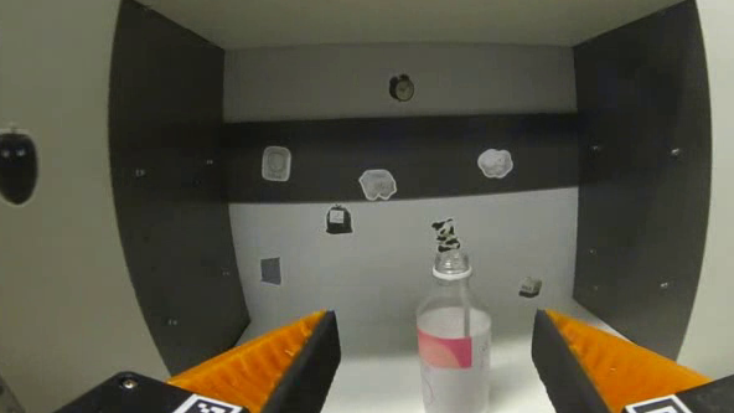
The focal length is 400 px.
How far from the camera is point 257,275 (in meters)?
0.544

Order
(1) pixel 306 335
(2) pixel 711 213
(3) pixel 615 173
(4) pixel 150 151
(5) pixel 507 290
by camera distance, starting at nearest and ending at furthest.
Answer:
(1) pixel 306 335 → (2) pixel 711 213 → (4) pixel 150 151 → (3) pixel 615 173 → (5) pixel 507 290

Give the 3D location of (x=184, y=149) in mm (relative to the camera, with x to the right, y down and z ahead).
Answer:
(-194, -59, 382)

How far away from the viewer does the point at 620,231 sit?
15.46 inches

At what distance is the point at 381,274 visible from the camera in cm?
53.1

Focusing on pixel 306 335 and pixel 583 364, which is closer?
pixel 583 364

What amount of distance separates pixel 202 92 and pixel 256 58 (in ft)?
0.328

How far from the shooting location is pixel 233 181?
20.27 inches

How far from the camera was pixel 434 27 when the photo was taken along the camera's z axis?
15.52 inches

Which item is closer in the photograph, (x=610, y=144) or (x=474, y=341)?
(x=474, y=341)

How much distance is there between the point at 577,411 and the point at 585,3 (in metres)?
0.369

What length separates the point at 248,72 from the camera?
0.481 m

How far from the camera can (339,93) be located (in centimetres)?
48.0

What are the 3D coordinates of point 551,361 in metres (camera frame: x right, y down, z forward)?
(0.062, 0.067, 0.123)

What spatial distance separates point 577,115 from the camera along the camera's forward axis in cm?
46.3

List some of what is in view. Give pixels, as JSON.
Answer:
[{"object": "clear bottle", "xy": [454, 350]}]

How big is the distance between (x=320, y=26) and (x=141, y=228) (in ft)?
0.967

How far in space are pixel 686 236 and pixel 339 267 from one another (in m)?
0.416
